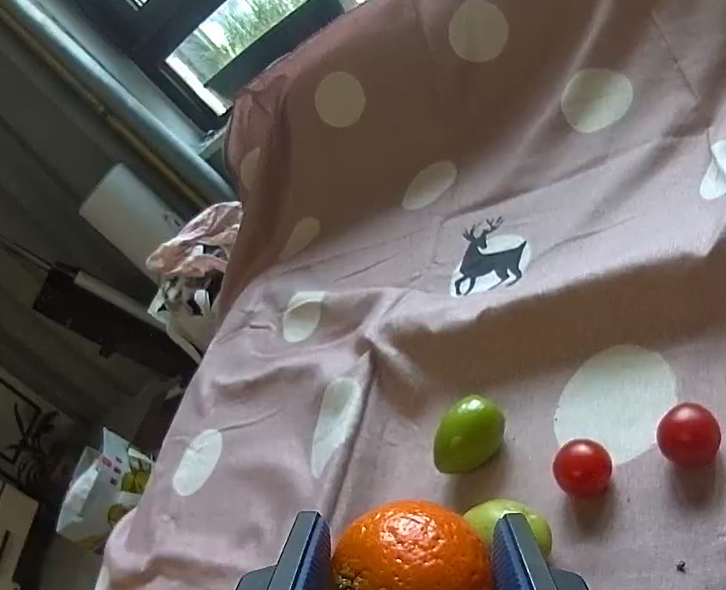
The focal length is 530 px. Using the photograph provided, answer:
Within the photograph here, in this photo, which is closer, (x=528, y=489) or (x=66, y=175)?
(x=528, y=489)

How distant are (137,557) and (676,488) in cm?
44.6

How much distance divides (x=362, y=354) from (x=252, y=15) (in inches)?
47.24

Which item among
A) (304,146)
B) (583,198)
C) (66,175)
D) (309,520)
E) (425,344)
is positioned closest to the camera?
(309,520)

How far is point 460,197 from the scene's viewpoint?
1.594ft

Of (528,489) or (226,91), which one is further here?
(226,91)

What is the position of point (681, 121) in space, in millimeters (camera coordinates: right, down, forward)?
(240, -148, 345)

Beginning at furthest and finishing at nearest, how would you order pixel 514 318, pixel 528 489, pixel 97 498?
pixel 97 498
pixel 514 318
pixel 528 489

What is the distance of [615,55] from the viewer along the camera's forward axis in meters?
0.406

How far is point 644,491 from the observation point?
7.82 inches

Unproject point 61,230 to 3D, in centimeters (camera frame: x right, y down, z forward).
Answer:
(-90.3, -22.9, 140.1)

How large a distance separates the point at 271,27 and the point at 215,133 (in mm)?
318

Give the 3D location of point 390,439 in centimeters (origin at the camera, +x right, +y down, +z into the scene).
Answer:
(1.7, 9.0, 32.2)

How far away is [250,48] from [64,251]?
79.6 cm

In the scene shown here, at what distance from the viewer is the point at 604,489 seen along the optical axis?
8.39 inches

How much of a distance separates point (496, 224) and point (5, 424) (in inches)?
93.19

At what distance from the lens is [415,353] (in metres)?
0.337

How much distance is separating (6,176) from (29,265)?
380mm

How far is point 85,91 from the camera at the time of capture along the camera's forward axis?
107.8 centimetres

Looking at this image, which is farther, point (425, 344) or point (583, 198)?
point (583, 198)

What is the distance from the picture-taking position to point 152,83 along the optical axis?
4.267ft

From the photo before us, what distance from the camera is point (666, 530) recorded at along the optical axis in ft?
0.584

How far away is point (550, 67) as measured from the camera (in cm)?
45.7
